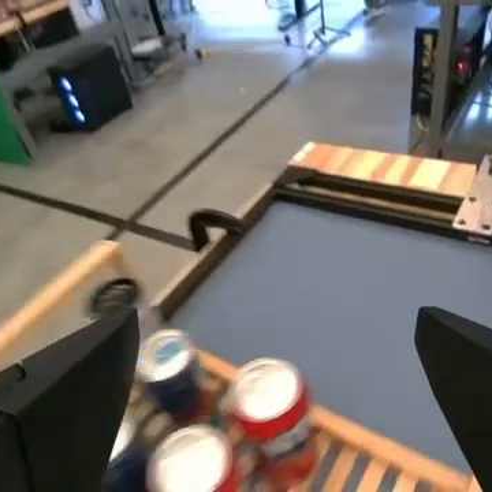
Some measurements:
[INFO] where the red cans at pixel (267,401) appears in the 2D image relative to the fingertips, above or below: below
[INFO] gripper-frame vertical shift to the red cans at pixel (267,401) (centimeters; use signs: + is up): -16.6
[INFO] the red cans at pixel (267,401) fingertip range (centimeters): 24.5
